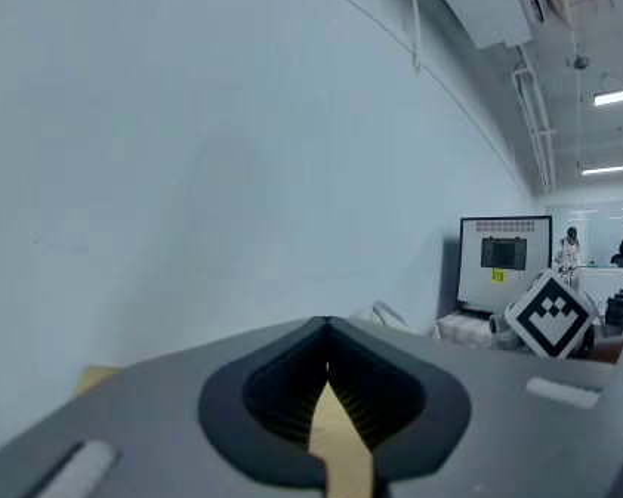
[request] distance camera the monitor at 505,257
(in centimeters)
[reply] The photo places the monitor at 505,257 at a depth of 78.3 cm.
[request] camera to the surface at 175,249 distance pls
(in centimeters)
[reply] The camera's distance to the surface at 175,249 comes out to 45.1 cm.
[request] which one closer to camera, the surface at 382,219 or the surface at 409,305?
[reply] Comparing the surface at 382,219 with the surface at 409,305, the nearer to the camera is the surface at 382,219.
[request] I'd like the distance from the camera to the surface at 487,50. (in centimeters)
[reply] The surface at 487,50 sits 138.6 cm from the camera.
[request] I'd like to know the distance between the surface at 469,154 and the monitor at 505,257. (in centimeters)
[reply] As the crow flies, the surface at 469,154 to the monitor at 505,257 is 92.1 cm.
